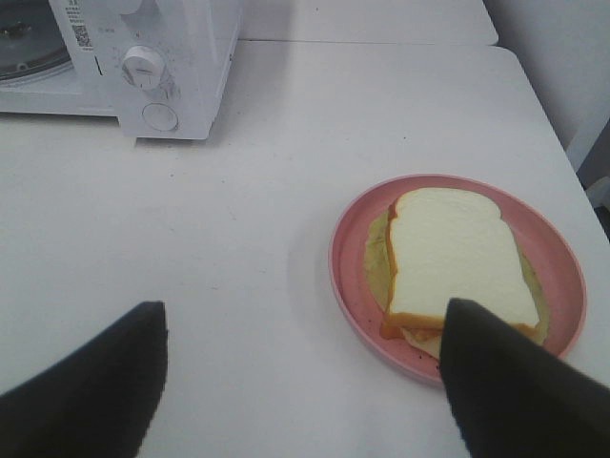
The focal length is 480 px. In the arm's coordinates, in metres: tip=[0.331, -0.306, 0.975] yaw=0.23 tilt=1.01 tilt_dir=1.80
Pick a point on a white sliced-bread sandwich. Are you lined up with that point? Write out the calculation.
White sliced-bread sandwich: at (457, 258)
Where the gripper would land if it went straight down: below the image
Gap right in the image ≈ 0.127 m
Gap up in the image ≈ 0.148 m
Image right, in the arm's axes = (cos(yaw), sin(yaw)) = (cos(0.23), sin(0.23)) = (0.974, 0.228)
Image up, in the arm's axes = (-sin(yaw), cos(yaw)) = (-0.228, 0.974)
Move = gap right · image right + gap up · image up = 0.127 · (0.974, 0.228) + 0.148 · (-0.228, 0.974) = (0.090, 0.173) m
New position = tip + move = (0.331, -0.306) + (0.090, 0.173) = (0.421, -0.133) m
Length of the move = √(0.090² + 0.173²) = 0.195 m
Lined up (within 0.02 m)? 0.195 ≥ 0.02, so no
